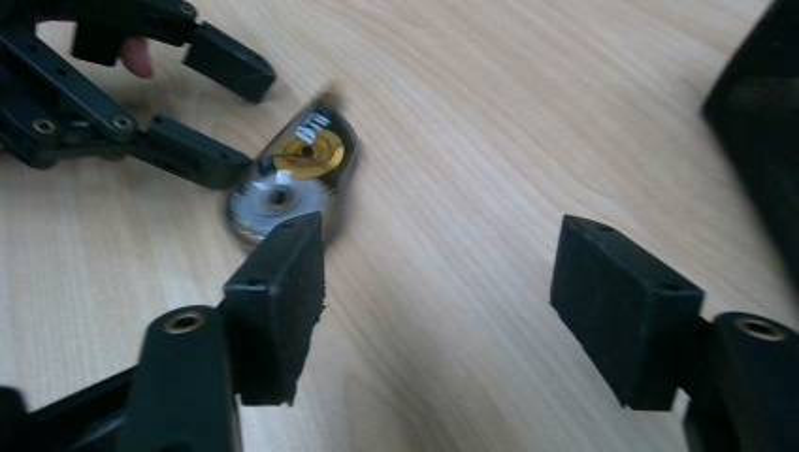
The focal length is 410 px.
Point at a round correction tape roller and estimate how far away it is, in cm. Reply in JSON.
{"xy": [294, 179], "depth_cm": 16.8}
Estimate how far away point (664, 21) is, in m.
0.249
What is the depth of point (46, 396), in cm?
13.8
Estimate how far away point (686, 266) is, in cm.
15.7
